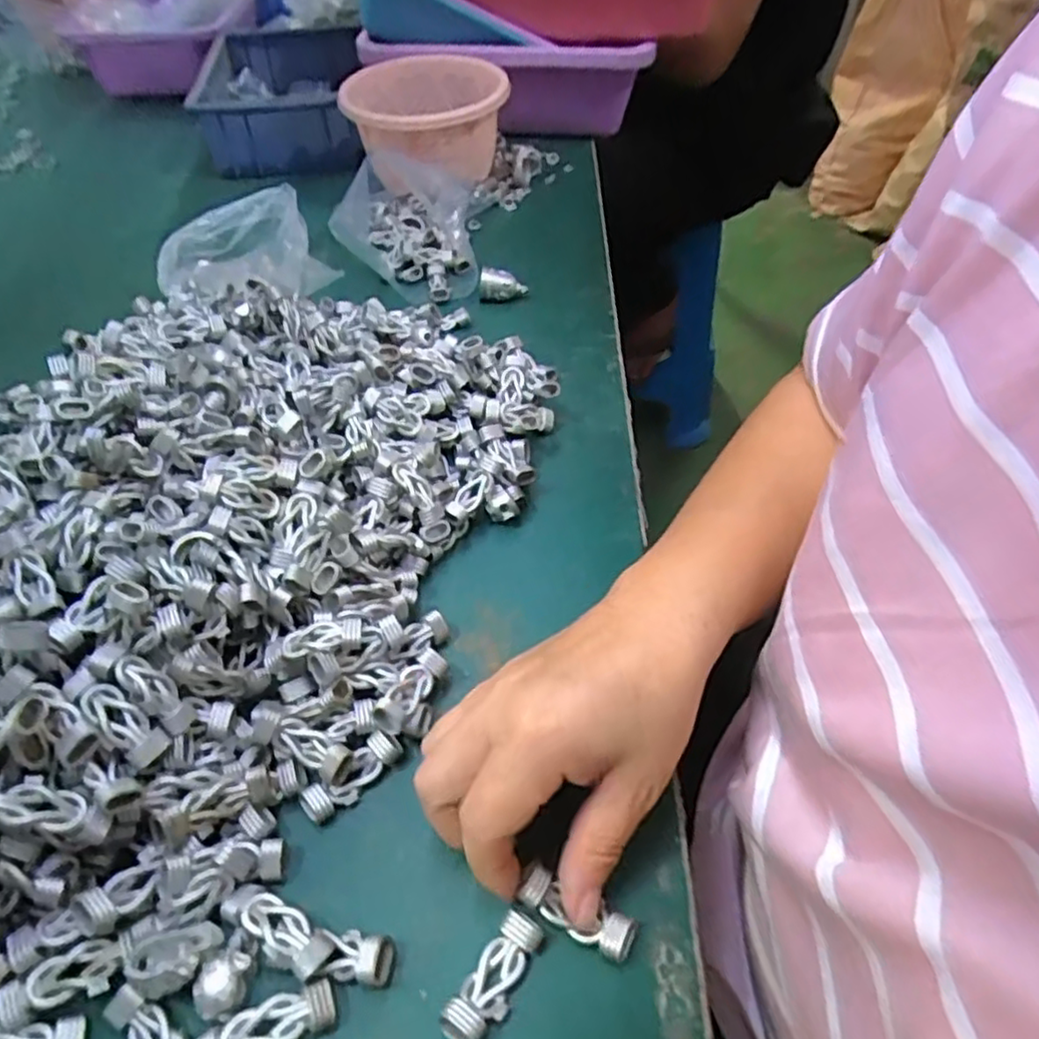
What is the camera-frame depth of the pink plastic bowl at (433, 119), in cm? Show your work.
Edges: (337, 94), (509, 94)
Physical size across the line of sight: about 14.2 cm
Apparent size = 509 - 337 = 172 px
Focal length: about 700 px
Depth = focal length * physical size / apparent size = 700 * 14.2 / 172 = 57.8 cm
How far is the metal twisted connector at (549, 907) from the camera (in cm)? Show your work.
Edges: (522, 880), (632, 946)
Physical size across the line of sight: about 4.8 cm
Apparent size = sqrt((632 - 522)^2 + (946 - 880)^2) = 128 px
Depth = focal length * physical size / apparent size = 700 * 4.8 / 128 = 26.2 cm
